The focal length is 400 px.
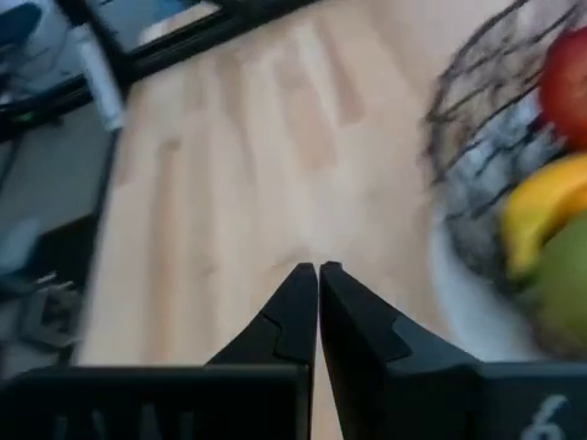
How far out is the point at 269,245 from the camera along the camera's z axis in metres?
0.353

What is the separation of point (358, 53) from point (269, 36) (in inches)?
6.50

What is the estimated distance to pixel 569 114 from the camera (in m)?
0.232

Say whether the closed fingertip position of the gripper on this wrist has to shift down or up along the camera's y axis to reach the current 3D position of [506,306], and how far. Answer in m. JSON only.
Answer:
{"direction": "down", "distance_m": 0.038}

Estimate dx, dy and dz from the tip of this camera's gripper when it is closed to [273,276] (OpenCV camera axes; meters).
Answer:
(-0.025, 0.030, 0.223)

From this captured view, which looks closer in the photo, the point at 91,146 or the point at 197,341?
the point at 197,341

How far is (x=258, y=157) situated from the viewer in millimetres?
425

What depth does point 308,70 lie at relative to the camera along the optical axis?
486 millimetres

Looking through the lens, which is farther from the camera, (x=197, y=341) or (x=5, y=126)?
(x=5, y=126)

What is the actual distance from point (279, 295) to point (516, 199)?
8.77 inches

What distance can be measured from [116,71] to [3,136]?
25.2 cm

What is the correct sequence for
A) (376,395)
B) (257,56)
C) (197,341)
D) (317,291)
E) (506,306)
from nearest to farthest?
(376,395) → (317,291) → (506,306) → (197,341) → (257,56)

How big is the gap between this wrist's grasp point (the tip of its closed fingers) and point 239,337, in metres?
0.047

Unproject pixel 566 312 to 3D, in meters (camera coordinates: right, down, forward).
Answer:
(0.126, 0.043, 0.183)

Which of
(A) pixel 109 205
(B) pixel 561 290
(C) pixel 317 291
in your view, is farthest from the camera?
(A) pixel 109 205

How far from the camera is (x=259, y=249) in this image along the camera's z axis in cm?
35.4

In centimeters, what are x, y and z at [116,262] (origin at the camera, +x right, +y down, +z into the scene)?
(-18.3, 4.4, 40.6)

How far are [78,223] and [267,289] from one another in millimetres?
276

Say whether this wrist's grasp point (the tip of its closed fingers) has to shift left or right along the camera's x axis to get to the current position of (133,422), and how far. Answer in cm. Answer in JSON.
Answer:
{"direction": "left", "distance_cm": 2.2}

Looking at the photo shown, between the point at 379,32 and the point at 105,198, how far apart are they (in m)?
0.391

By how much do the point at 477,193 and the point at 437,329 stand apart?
0.098 meters

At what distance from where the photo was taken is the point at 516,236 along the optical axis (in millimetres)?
238

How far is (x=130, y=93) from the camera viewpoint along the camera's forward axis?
2.033 ft

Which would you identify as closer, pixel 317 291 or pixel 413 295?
pixel 317 291

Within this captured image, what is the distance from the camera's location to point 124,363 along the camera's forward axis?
13.05 inches

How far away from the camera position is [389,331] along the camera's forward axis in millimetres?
67

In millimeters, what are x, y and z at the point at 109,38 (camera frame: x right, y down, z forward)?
(-276, -272, 582)
